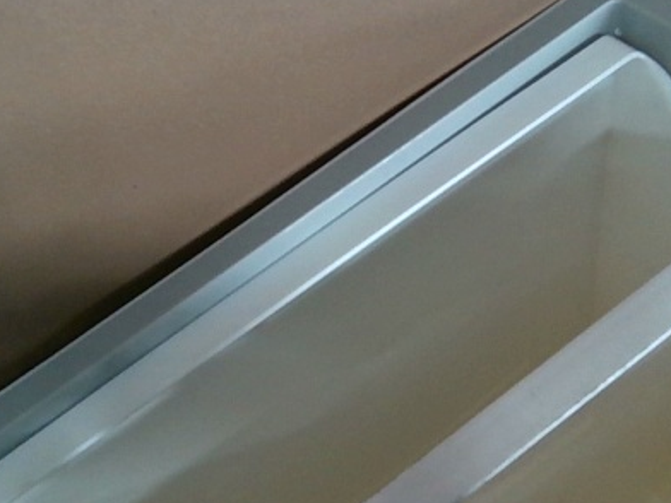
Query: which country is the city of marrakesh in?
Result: morocco
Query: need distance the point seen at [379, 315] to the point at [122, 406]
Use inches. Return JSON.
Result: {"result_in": 2.9}
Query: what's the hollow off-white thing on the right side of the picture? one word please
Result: bin
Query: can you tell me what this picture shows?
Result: a close-up of what looks like an off-white plastic bin with a divider or second wall, sitting inside a grey frame next to a plain brown surface.
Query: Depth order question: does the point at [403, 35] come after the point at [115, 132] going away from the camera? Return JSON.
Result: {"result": true}
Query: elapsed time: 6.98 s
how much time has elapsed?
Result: 6.98 seconds
